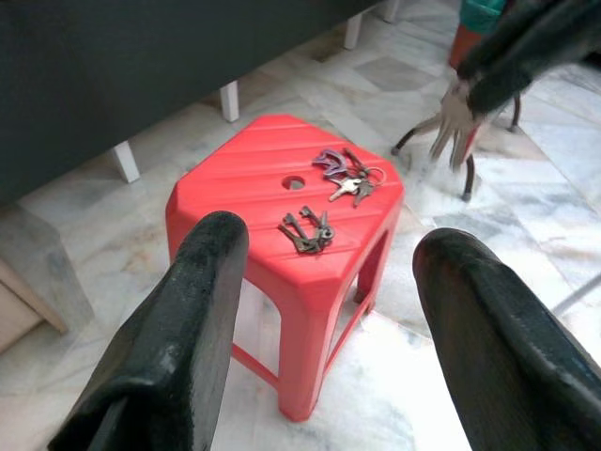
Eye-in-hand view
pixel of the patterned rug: no patterned rug in view
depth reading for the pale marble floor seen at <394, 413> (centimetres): 79.8
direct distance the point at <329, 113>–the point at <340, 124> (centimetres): 7.4
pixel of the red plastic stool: <273, 254>
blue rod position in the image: not in view
